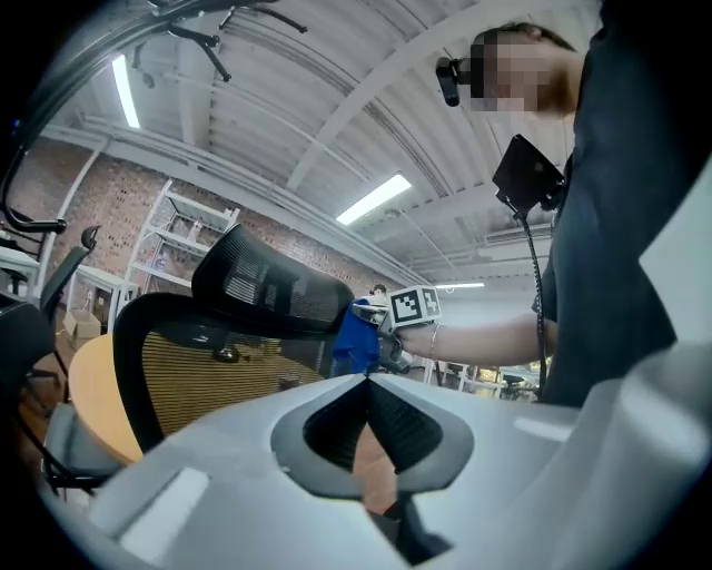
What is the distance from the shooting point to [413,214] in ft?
8.31

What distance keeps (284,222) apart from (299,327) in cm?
289.7

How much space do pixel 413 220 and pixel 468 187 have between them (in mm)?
966

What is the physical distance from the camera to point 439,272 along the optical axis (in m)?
4.36

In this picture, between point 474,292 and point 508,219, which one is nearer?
point 508,219

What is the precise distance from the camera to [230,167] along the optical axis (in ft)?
5.51

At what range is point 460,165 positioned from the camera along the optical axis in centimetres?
160.0

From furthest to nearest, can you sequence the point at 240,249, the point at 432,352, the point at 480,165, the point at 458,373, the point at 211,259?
the point at 458,373 > the point at 480,165 > the point at 432,352 > the point at 240,249 > the point at 211,259

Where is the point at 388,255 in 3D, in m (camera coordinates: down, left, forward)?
(-0.740, -0.569, 3.577)

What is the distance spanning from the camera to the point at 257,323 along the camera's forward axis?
26.1 centimetres

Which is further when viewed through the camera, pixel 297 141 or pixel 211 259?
pixel 297 141

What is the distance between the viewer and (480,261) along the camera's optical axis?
11.242 feet

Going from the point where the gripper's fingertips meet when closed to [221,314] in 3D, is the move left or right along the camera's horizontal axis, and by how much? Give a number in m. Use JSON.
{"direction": "left", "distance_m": 0.216}

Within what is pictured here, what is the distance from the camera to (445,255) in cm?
349.8

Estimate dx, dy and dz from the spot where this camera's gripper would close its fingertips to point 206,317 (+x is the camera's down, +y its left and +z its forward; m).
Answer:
(-0.013, 0.231, 0.078)

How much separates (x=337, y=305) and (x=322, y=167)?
97.97 inches

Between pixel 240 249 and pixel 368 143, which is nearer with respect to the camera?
pixel 240 249

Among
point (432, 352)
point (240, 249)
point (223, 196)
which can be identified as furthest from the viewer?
point (223, 196)

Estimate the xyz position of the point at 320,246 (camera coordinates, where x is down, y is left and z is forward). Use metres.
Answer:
(-0.826, 0.798, 3.118)

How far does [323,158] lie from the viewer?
191.3 cm

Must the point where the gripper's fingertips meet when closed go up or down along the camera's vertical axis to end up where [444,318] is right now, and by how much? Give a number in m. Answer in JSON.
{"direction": "down", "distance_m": 0.859}

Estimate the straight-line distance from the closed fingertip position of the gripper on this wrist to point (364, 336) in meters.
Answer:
0.26

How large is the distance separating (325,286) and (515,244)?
10.510 feet

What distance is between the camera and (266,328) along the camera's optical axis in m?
0.28

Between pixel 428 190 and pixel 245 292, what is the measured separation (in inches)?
103.24

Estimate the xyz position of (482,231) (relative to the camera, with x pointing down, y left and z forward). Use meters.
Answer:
(-1.053, -2.142, 2.557)

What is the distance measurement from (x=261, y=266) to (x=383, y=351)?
285mm
